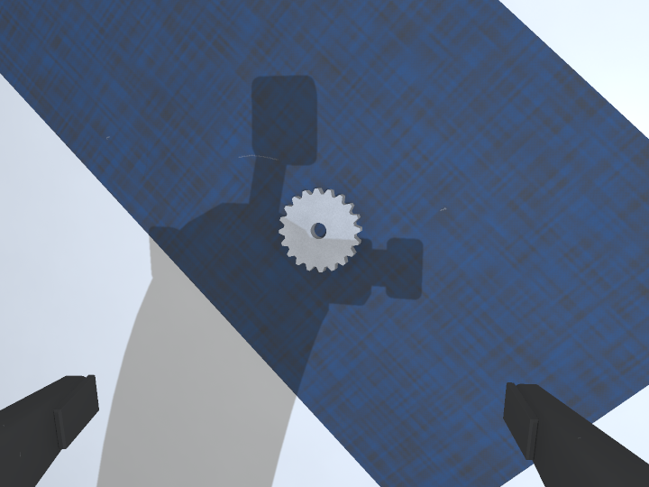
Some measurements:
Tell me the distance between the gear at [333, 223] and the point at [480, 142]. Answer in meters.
~0.102 metres

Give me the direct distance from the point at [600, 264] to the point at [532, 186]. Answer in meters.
~0.060 metres

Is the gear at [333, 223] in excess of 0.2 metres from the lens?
yes

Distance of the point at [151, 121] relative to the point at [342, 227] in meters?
~0.161 metres

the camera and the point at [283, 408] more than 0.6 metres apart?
no

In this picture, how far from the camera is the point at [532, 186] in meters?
~0.286 metres

